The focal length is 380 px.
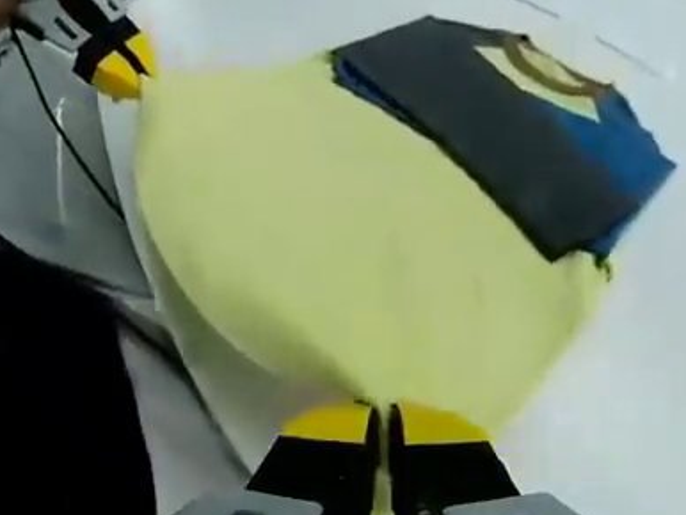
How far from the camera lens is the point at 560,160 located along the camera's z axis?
24.9 cm

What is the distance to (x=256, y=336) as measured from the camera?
0.146 m

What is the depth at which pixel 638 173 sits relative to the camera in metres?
0.233

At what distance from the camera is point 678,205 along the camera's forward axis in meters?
0.221

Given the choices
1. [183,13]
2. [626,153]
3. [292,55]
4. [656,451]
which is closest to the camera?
[656,451]

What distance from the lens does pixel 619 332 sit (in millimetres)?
189

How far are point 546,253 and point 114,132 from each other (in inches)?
17.86

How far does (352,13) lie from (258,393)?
0.450 metres

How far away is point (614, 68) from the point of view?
312 mm

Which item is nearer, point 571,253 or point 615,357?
point 615,357

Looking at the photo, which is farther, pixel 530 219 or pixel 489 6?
pixel 489 6

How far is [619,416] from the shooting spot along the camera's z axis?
166 mm

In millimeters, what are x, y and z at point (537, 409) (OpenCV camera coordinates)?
(107, 89, 181)

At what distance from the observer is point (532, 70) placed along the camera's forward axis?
30.8 cm

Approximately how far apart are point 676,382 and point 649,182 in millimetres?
164

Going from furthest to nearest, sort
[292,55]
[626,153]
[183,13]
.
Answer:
[183,13] → [292,55] → [626,153]

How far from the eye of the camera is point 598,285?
205 millimetres

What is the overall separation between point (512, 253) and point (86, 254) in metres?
0.303

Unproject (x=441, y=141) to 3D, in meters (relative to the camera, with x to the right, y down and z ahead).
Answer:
(0.075, -0.089, 0.271)

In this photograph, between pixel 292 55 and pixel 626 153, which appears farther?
pixel 292 55

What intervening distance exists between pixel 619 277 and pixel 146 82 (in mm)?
355

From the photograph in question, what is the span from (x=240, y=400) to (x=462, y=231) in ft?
0.566

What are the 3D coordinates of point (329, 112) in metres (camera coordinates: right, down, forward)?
(-0.012, -0.117, 0.289)
